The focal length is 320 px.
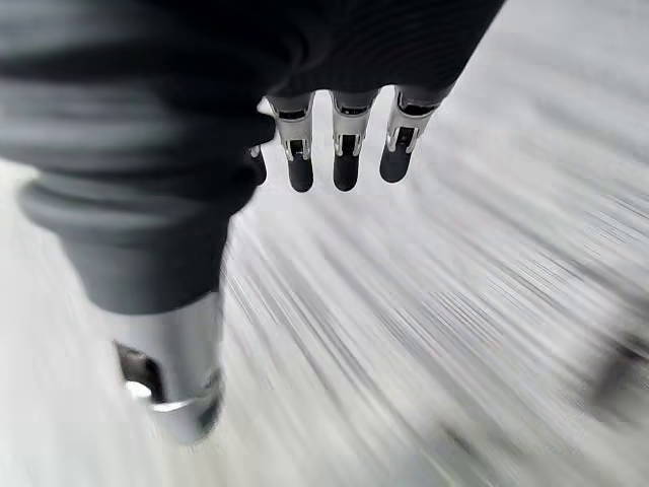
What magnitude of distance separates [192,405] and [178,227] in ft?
0.224

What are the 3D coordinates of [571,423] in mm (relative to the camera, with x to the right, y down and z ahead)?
(364, 229, 433)

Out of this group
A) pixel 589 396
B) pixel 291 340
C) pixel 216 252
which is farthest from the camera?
pixel 291 340

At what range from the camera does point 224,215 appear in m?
0.059

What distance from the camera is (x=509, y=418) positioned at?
0.470 meters

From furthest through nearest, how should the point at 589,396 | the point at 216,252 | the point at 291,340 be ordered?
1. the point at 291,340
2. the point at 589,396
3. the point at 216,252

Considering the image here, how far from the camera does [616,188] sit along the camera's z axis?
44.8 centimetres

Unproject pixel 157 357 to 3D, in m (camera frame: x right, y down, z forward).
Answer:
(-0.030, 0.020, 0.063)

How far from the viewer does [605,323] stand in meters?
0.431

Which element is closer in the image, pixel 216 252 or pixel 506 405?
pixel 216 252

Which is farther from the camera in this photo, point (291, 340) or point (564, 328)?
point (291, 340)

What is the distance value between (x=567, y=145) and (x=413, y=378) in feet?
1.447

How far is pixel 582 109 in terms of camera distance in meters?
0.484

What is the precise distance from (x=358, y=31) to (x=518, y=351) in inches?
21.36

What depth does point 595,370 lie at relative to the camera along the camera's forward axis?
16.83 inches

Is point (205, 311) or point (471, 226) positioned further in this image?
point (471, 226)

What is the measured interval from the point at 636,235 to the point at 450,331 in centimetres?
27.9

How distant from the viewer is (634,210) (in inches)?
17.04

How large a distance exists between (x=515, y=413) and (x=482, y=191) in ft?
1.154

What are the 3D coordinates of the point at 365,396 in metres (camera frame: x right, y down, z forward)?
(0.103, 0.248, 0.569)

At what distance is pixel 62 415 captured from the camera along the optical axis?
73.8cm

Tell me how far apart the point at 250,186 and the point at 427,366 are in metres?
0.552

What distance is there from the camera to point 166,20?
1.64 inches
